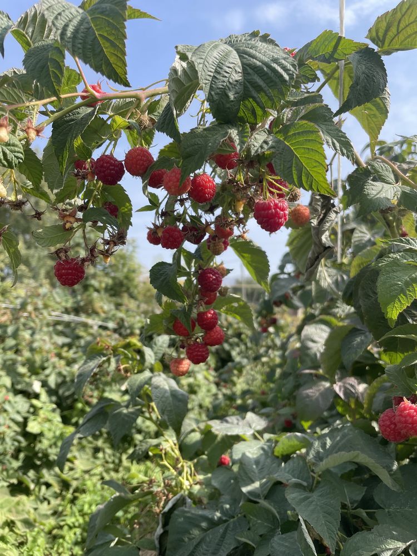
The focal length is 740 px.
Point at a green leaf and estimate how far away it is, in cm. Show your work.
Location: (365, 79)
Edge pixels: (348, 111), (375, 52)
Size in pixels = √((375 - 348)² + (111 - 52)²) = 65 px
Actual size ≈ 3.9 cm
Distance = focal length × actual size / size in pixels = 740 × 3.9 / 65 = 44.4 cm
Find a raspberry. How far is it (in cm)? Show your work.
Location: (271, 214)
Edge pixels: (253, 216), (287, 212)
Size in pixels = √((287 - 253)² + (216 - 212)²) = 34 px
Actual size ≈ 2.1 cm
Distance = focal length × actual size / size in pixels = 740 × 2.1 / 34 = 45.7 cm
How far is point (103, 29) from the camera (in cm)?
38.9
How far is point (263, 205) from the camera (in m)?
0.462
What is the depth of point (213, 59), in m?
0.393
